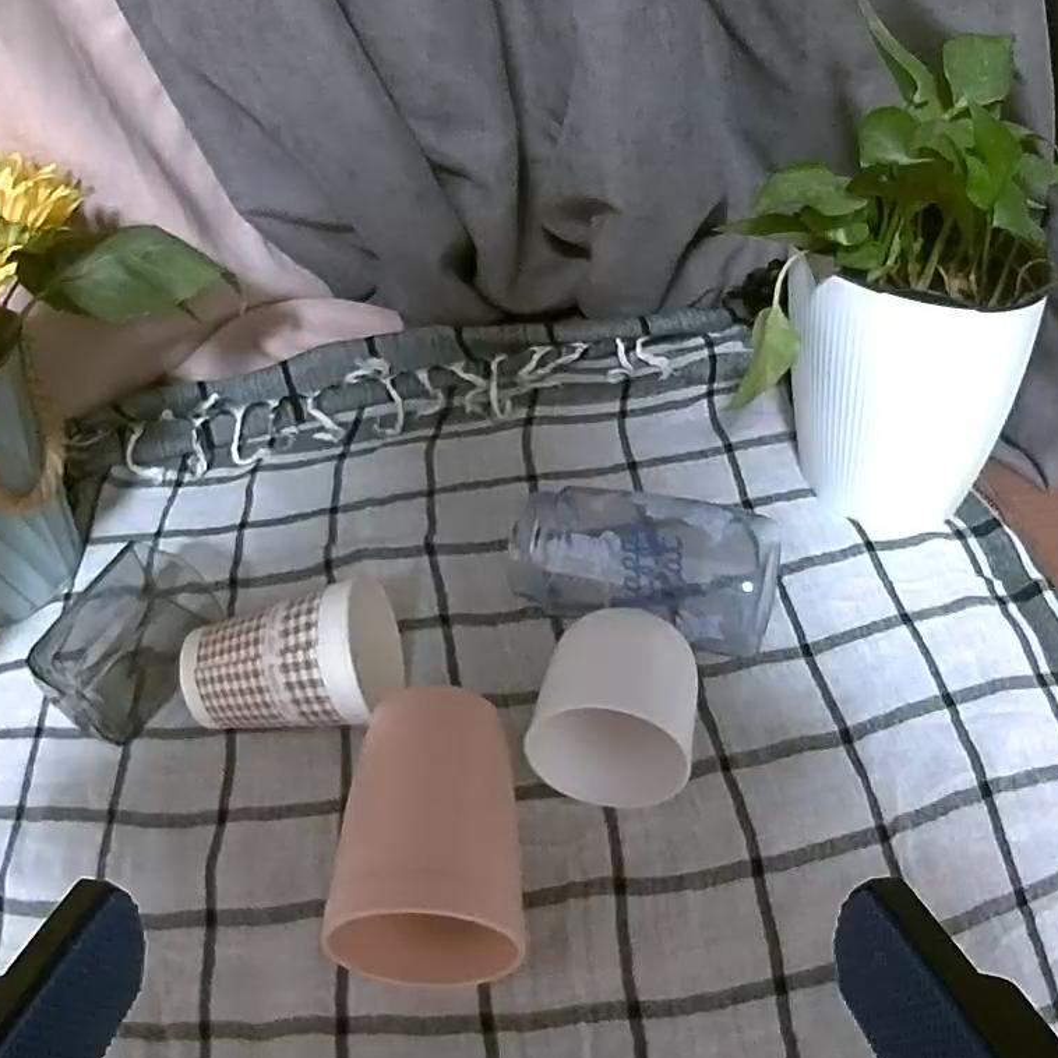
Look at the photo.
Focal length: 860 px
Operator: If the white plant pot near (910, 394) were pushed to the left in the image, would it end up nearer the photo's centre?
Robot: yes
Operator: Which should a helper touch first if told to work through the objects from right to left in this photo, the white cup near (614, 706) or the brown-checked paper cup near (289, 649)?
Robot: the white cup
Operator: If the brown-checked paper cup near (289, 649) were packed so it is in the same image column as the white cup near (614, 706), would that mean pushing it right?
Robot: yes
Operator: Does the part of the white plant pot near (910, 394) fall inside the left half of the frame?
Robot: no
